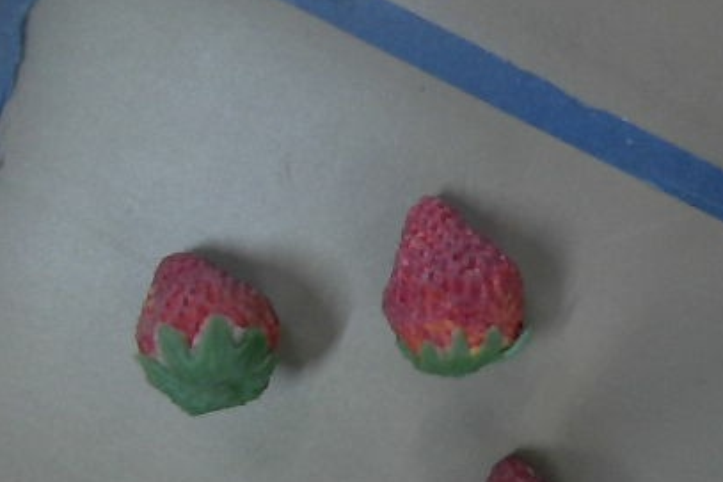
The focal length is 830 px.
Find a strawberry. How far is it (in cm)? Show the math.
Location: (208, 326)
Opposite edges: (145, 305), (269, 378)
Size in pixels = sqrt((269 - 145)**2 + (378 - 305)**2) = 144 px
Physical size ~ 3.1 cm
Depth = focal length * physical size / size in pixels = 830 * 3.1 / 144 = 17.9 cm
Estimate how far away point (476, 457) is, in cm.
21.0
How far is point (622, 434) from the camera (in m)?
0.204
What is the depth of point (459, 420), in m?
0.208
